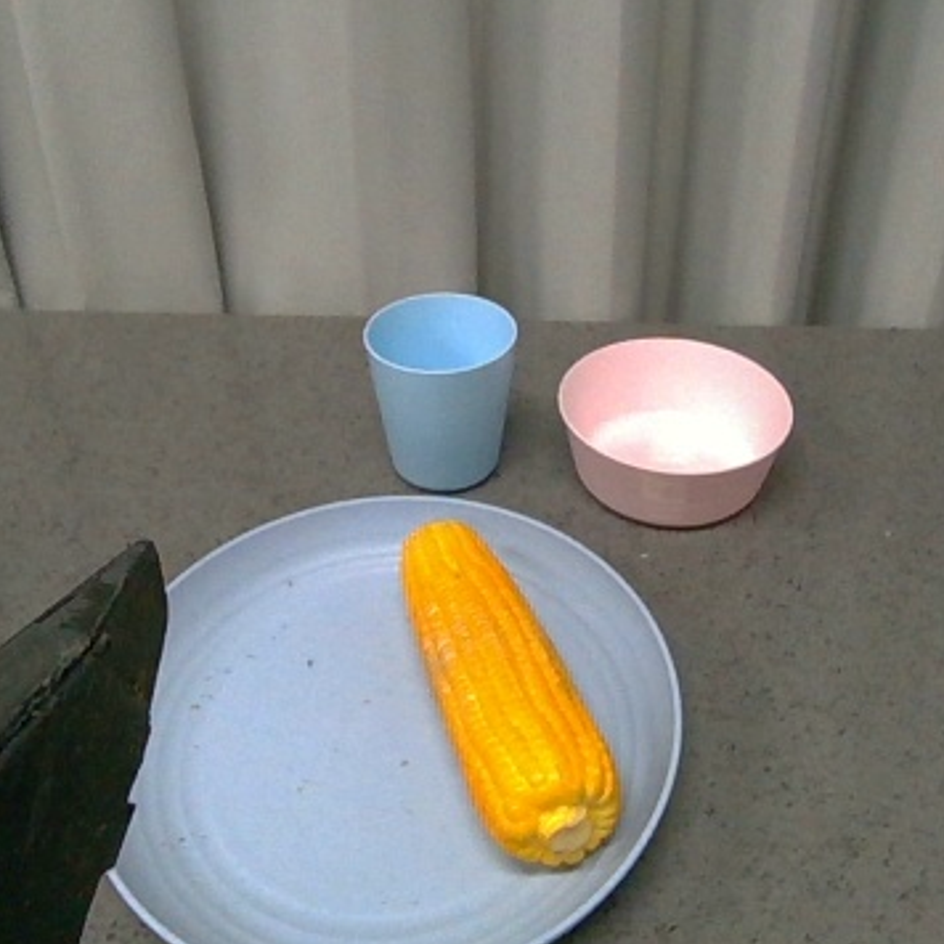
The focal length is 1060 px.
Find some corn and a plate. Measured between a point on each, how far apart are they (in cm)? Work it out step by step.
Corn: pixel (531, 749), depth ≈ 35.9 cm
Plate: pixel (303, 823), depth ≈ 38.4 cm
Offset across the image ≈ 9.0 cm
Depth offset = 38.4 − 35.9 = 2.5 cm
Distance = √(offset across the image² + depth offset²) = √(9.0² + 2.5²) = 9.3 cm
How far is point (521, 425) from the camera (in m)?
0.606
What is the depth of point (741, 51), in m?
0.635
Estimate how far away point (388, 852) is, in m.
0.373
